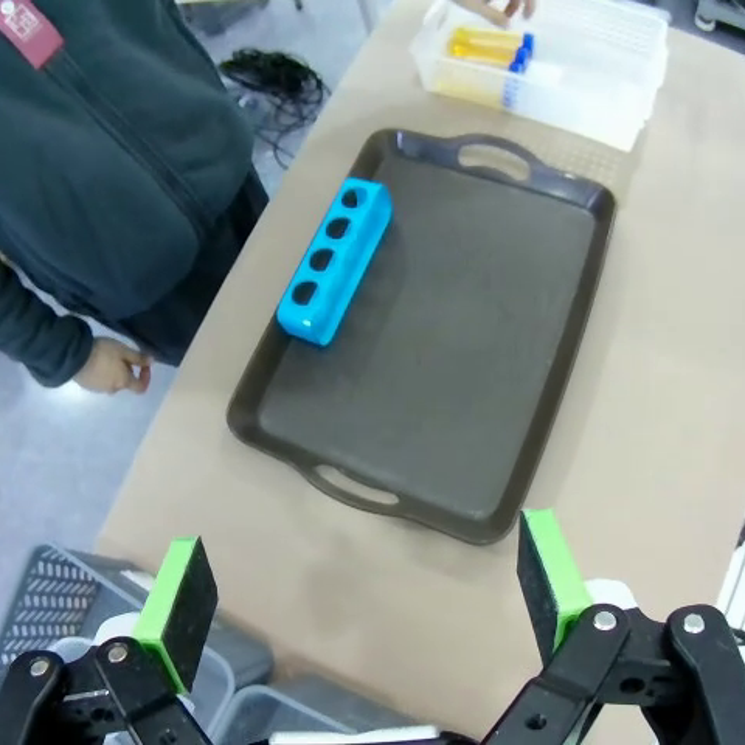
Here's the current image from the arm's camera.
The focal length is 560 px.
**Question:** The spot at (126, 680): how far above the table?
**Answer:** ~0.431m

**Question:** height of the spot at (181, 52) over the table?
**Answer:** ~0.163m

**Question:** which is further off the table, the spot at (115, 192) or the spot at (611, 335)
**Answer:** the spot at (115, 192)

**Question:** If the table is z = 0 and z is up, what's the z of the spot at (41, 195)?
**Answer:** ~0.203m

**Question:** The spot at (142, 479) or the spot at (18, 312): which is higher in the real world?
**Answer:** the spot at (18, 312)

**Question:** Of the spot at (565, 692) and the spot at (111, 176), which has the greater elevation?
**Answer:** the spot at (565, 692)

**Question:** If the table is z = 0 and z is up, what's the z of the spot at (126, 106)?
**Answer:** ~0.187m

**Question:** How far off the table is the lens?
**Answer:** ~0.516m

